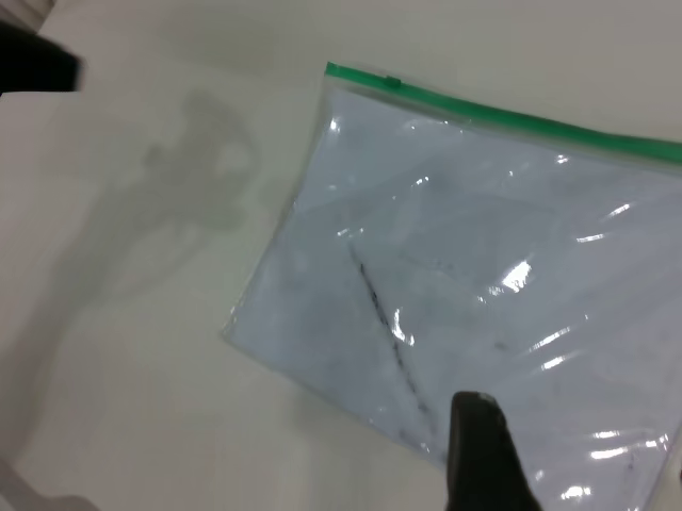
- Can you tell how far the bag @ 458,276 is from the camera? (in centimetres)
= 41.5
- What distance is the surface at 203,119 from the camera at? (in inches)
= 22.4
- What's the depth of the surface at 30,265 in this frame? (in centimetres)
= 62.1
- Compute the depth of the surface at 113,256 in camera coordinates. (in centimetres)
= 57.6
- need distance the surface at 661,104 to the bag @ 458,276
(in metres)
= 0.156
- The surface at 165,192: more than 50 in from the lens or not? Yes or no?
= No.
